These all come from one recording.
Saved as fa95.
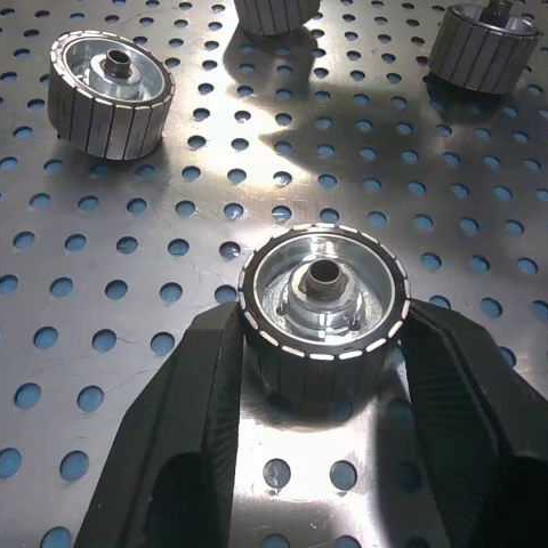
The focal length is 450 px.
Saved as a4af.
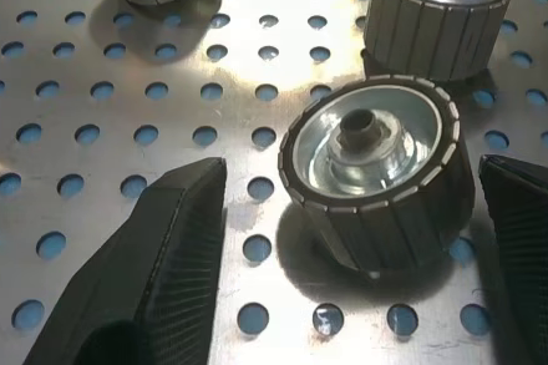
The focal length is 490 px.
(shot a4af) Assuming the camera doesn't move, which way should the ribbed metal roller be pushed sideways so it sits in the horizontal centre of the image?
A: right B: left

B

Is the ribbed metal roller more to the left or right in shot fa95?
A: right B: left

B

